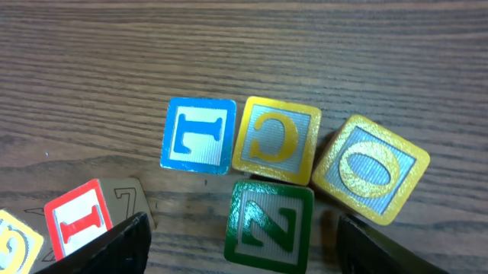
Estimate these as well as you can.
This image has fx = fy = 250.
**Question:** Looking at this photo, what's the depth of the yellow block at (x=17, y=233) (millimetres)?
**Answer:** 109

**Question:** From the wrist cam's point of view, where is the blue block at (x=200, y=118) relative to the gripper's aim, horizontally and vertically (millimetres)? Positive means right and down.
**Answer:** (-17, -36)

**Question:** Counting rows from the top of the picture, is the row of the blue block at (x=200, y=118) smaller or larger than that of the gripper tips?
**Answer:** smaller

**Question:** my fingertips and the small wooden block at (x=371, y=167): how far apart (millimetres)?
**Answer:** 52

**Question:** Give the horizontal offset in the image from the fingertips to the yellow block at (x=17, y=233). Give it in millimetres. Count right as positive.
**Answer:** -99

